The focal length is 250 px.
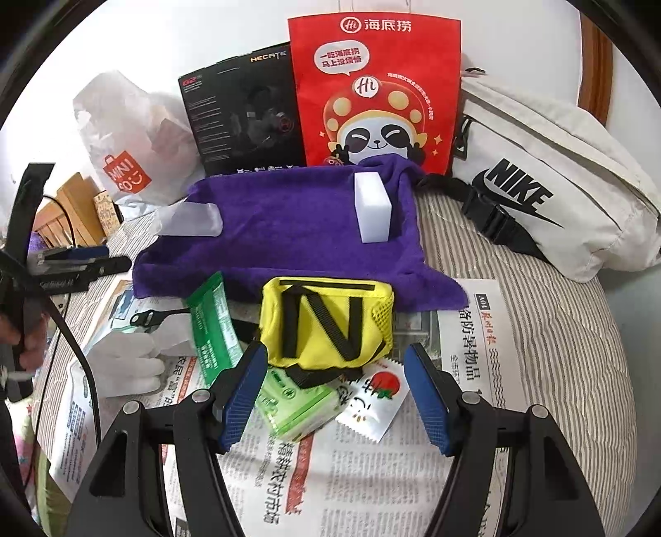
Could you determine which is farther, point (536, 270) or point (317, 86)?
point (317, 86)

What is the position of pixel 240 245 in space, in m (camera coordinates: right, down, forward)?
(-0.122, -0.046, 0.306)

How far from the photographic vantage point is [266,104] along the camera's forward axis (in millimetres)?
314

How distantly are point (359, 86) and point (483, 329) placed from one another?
33.9cm

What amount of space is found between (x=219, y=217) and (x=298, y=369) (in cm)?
26.9

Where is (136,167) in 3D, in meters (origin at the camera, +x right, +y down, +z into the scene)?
(-0.354, -0.202, 0.311)

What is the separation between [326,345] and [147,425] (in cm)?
13.8

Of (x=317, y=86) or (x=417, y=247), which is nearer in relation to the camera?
(x=417, y=247)

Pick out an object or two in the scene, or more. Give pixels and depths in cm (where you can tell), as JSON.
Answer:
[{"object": "white sponge", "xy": [372, 208], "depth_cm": 25.3}, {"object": "clear pouch", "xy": [194, 221]}, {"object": "purple towel", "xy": [289, 231], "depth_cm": 31.2}, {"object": "yellow pouch", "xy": [326, 320], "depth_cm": 18.5}]

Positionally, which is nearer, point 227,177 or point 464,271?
point 464,271

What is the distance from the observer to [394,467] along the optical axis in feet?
0.46

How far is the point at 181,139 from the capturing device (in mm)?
361

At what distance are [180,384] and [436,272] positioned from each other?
26.2cm

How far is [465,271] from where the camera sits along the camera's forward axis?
0.26 meters

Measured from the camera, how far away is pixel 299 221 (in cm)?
32.4

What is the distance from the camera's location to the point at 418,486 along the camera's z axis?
0.13 m

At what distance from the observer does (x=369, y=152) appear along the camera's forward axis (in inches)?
13.57

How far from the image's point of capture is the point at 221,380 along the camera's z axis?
81 mm
